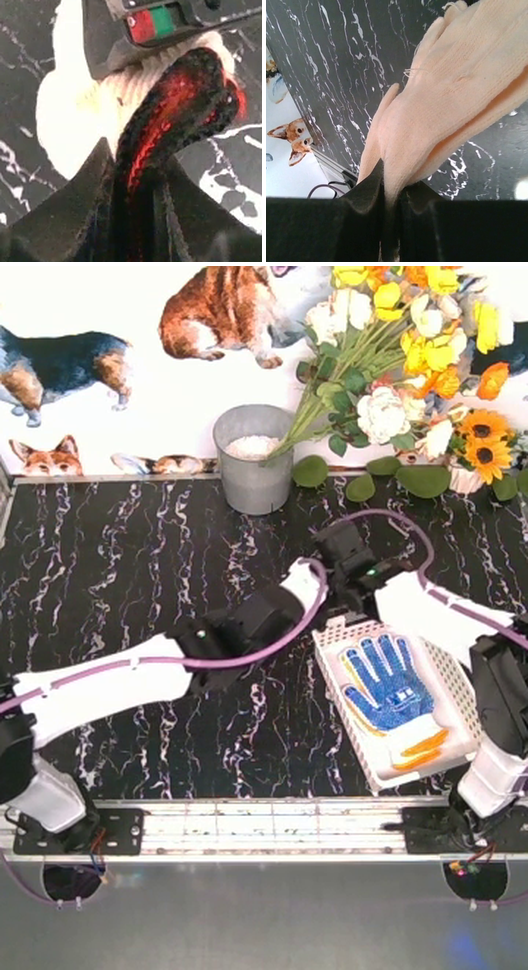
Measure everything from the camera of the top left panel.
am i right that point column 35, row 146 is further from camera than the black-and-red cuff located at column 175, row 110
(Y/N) Y.
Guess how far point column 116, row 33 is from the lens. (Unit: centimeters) 14.5 centimeters.
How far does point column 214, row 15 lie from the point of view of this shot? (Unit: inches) Its depth is about 3.7 inches.
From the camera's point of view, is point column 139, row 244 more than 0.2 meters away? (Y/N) N.
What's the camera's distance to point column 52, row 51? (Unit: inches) Maybe 12.1 inches.
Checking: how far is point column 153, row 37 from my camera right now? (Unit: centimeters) Depth: 9.6 centimeters.
